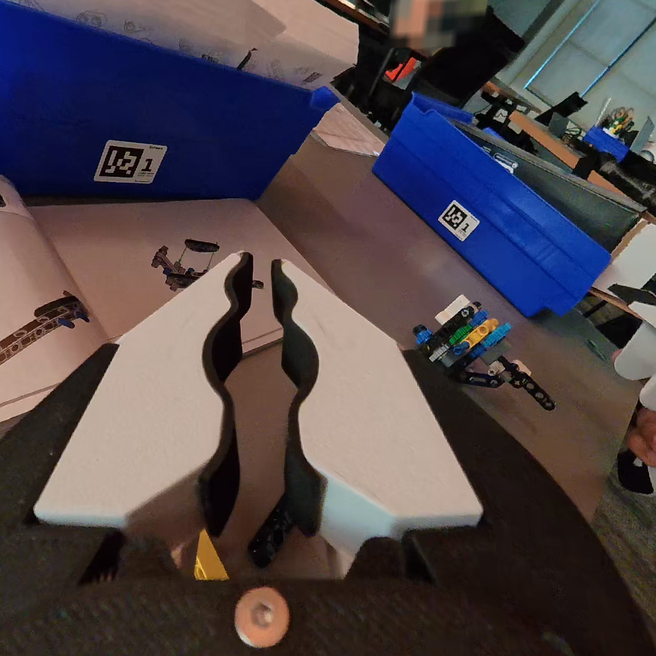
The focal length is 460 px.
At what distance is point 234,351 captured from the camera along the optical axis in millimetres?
100

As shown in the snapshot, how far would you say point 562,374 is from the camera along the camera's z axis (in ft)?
1.61

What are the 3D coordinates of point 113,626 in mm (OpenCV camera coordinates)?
(-23, 32, 48)

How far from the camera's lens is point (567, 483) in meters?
0.36

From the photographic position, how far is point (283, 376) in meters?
0.26

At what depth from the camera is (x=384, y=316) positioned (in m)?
0.37

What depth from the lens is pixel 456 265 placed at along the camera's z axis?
539 mm

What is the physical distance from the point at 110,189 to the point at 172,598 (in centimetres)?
27.0

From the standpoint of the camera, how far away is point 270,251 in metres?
0.33

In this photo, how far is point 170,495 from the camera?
0.216 ft

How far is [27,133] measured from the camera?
7.91 inches

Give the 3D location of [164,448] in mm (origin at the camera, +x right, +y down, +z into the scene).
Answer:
(-27, 19, 72)

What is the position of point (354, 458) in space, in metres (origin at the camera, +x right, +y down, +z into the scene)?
(0.003, 0.020, 0.075)
